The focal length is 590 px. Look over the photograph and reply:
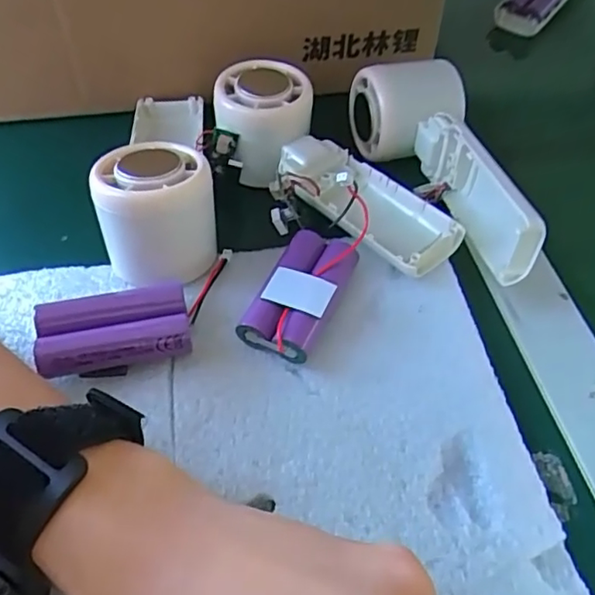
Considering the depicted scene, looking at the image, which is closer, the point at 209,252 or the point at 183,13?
the point at 209,252

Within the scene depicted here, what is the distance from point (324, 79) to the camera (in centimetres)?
42.1

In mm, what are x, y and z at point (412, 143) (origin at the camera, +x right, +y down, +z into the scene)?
(70, -94, 359)

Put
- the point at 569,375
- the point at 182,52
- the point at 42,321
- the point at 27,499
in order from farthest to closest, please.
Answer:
the point at 182,52 → the point at 569,375 → the point at 42,321 → the point at 27,499

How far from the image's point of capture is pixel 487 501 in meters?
0.237

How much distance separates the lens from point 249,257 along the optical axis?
1.030 ft

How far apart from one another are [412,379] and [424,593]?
126mm

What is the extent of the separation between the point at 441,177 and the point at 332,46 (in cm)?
12.3

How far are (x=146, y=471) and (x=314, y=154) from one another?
0.208m

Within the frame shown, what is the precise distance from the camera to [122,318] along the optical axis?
0.265 meters

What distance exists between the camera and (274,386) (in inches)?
10.51

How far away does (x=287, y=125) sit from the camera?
0.333 m

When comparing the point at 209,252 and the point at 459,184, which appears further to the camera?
the point at 459,184

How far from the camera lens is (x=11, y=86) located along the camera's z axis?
1.207 ft

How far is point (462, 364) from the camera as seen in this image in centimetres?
27.4

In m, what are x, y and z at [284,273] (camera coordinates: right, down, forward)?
(-0.006, -0.012, 0.283)

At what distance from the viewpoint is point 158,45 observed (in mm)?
403

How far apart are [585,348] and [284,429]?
15.8 cm

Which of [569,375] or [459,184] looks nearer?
[569,375]

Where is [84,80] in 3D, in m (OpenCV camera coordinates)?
(-0.135, -0.138, 0.374)

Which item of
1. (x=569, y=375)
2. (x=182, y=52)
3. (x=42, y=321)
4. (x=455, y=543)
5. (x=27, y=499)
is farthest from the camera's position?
(x=182, y=52)

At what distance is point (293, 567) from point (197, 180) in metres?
0.180

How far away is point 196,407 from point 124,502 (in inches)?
3.07
